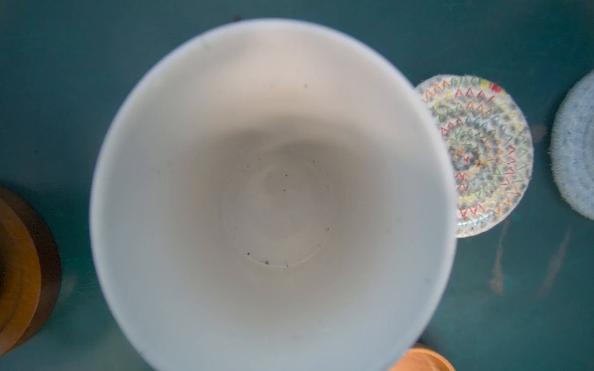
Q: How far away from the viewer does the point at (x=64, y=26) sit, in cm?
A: Around 13.7 centimeters.
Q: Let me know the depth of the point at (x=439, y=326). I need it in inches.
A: Its depth is about 5.9 inches.
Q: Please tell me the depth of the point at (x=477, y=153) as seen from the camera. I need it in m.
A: Roughly 0.150 meters from the viewpoint.
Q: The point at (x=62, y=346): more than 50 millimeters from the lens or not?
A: yes
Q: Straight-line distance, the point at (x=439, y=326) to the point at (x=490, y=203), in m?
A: 0.091 meters or so.
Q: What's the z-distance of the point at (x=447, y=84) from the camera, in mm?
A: 151 millimeters, roughly.
